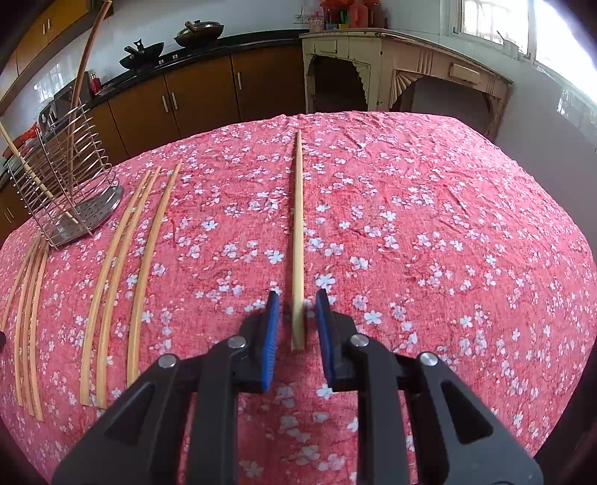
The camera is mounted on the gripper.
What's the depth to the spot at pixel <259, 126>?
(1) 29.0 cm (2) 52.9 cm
1
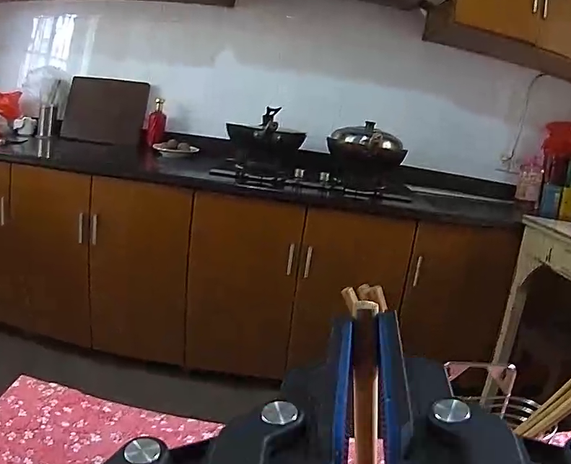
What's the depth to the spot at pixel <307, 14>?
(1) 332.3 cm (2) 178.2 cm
2
